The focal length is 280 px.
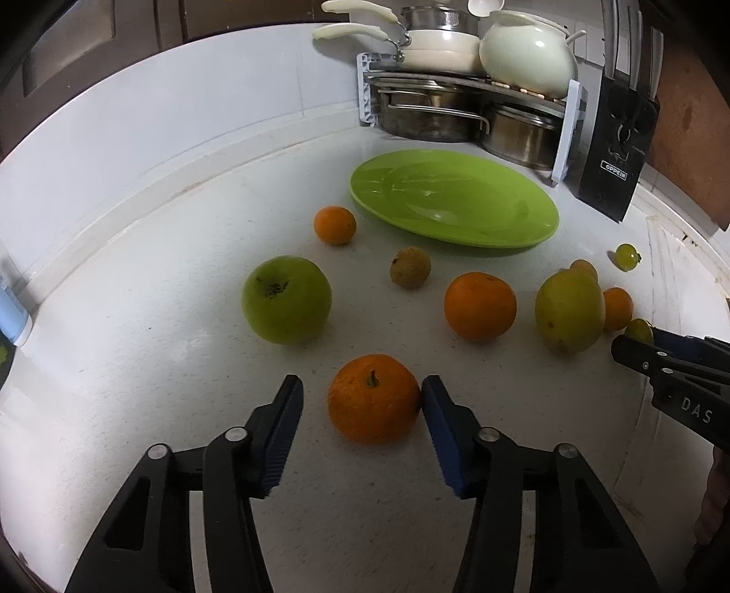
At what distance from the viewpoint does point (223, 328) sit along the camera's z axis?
0.17m

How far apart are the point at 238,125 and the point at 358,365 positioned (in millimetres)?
455

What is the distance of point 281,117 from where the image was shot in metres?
0.40

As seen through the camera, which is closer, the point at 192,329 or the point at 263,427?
the point at 263,427

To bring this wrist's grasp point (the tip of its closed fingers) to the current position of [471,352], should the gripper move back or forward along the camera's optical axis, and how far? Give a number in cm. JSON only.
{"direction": "forward", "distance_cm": 2.2}

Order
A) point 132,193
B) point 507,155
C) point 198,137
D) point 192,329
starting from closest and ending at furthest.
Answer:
point 192,329, point 132,193, point 198,137, point 507,155

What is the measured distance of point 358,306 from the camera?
0.18 m

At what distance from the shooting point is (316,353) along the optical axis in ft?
0.52

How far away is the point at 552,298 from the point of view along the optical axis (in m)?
0.13

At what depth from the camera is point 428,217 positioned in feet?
0.77

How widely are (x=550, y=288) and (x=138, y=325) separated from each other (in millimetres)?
299

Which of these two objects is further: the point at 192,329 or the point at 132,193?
the point at 132,193

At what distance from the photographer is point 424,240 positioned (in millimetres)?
222

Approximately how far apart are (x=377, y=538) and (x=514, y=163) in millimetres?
497

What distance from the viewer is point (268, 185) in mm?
321

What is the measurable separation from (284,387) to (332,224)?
0.462 ft

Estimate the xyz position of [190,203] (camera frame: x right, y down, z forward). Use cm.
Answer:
(-23.8, -14.8, 31.9)

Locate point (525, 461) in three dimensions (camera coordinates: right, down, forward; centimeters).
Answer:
(4.9, 4.5, 6.4)

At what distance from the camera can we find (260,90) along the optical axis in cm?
34.0

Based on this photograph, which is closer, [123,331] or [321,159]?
[123,331]

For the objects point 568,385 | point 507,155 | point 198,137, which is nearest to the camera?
point 568,385

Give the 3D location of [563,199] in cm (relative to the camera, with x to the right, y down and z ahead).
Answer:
(27.5, -15.0, 28.8)

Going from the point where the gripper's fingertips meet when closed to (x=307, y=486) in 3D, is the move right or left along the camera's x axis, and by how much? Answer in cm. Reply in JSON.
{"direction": "left", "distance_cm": 2.5}

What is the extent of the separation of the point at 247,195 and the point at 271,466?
32.5 cm

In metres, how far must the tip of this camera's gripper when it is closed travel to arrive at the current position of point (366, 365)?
0.02

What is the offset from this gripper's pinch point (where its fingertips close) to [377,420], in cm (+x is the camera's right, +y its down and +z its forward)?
(0.6, 0.8, -2.8)

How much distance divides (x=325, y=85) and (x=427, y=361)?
532 millimetres
